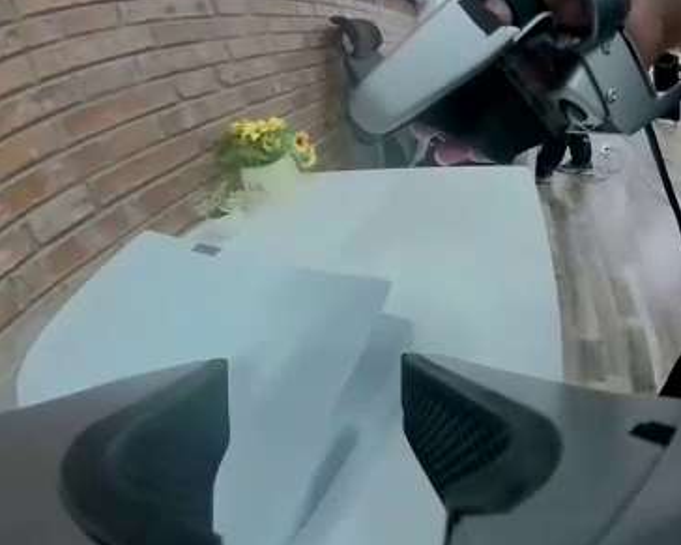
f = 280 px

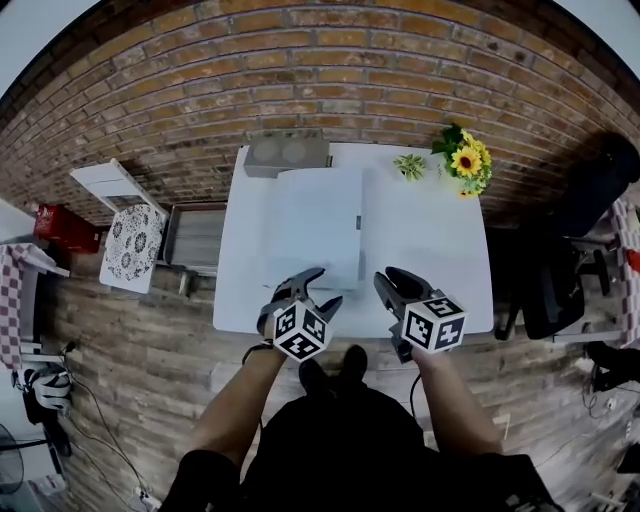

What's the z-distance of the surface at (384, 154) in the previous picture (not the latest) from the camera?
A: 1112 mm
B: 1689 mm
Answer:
A: 1112 mm
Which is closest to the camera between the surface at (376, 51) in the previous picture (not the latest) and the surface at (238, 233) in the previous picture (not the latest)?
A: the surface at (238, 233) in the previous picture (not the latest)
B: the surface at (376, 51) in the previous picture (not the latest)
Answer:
A: the surface at (238, 233) in the previous picture (not the latest)
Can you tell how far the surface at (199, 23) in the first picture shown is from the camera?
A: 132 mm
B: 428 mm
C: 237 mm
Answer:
B: 428 mm
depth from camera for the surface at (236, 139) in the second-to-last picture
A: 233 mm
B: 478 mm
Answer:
B: 478 mm
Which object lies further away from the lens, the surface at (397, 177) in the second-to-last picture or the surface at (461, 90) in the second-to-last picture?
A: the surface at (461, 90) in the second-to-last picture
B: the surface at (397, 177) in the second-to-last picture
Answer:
B: the surface at (397, 177) in the second-to-last picture
